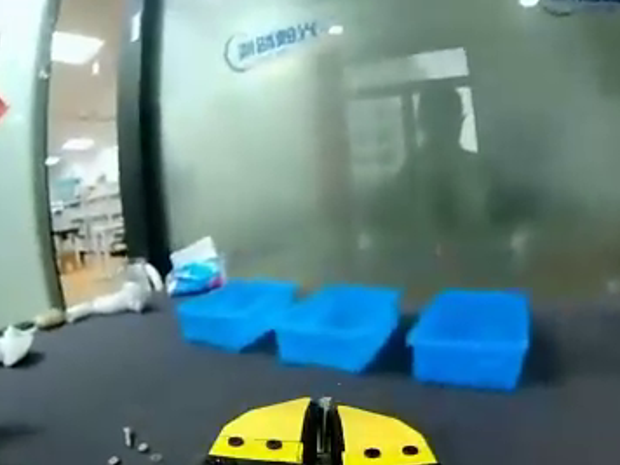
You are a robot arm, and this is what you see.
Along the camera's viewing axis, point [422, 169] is 600mm out.
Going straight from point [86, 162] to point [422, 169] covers 1416mm.
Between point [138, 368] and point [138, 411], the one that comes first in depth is point [138, 411].
